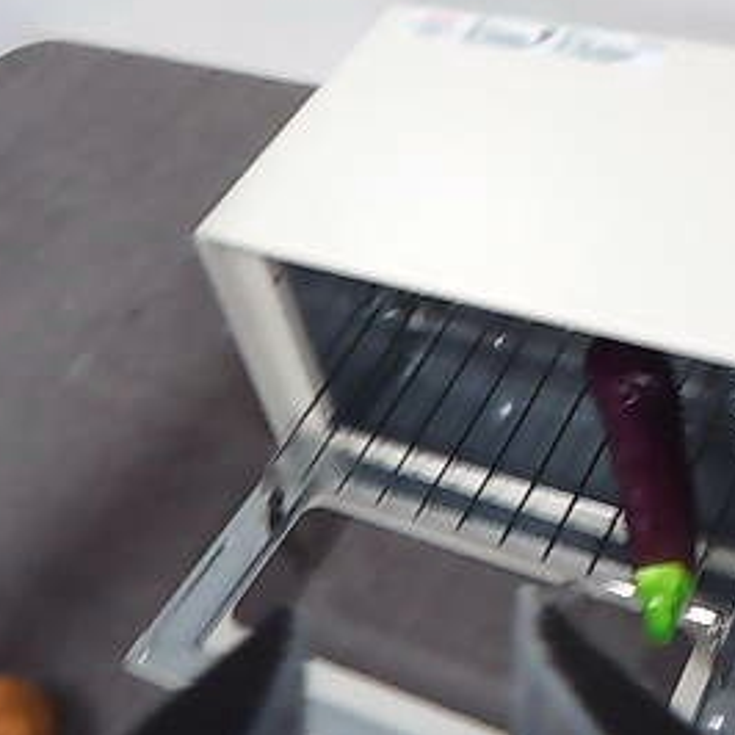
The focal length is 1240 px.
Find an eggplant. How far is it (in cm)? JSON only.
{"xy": [634, 390], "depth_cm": 57.9}
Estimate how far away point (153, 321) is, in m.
0.862
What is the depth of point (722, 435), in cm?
66.7
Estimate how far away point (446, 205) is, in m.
0.581
